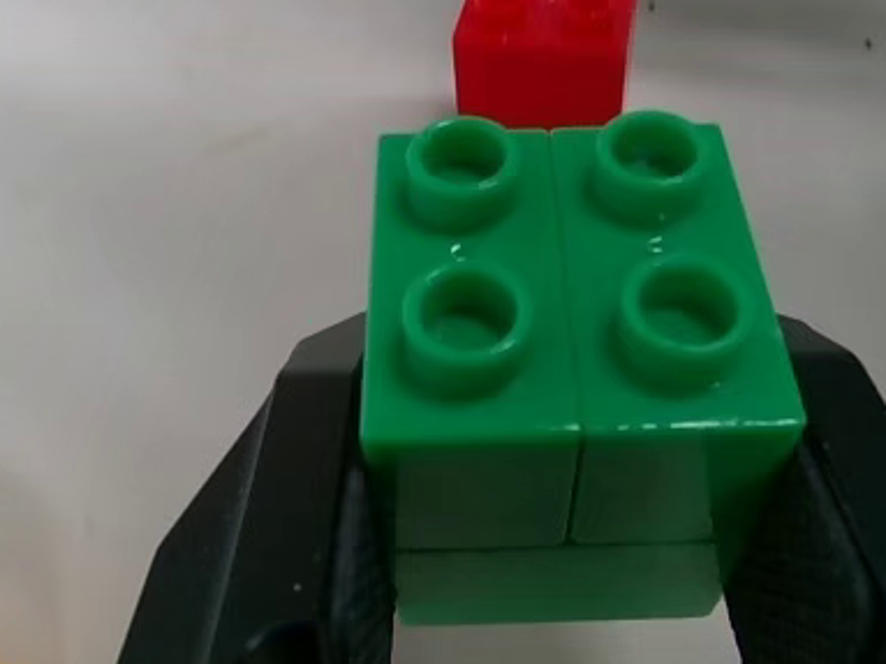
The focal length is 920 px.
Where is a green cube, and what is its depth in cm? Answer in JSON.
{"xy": [468, 426], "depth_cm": 6.8}
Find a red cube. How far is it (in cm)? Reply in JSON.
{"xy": [544, 21], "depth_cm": 15.9}
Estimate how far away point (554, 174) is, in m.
0.083
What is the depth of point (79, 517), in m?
0.140
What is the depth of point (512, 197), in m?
0.080
